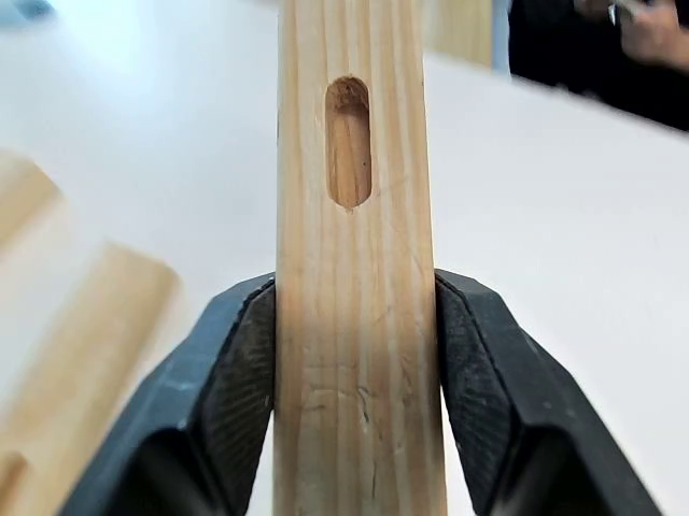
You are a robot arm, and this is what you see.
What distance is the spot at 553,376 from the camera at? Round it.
The spot at 553,376 sits about 6 centimetres away.
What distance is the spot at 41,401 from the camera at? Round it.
The spot at 41,401 sits about 16 centimetres away.
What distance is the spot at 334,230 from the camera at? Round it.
The spot at 334,230 sits about 9 centimetres away.
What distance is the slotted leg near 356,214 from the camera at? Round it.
The slotted leg near 356,214 sits about 9 centimetres away.
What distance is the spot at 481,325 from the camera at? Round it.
The spot at 481,325 sits about 7 centimetres away.
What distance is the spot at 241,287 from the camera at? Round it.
The spot at 241,287 sits about 8 centimetres away.
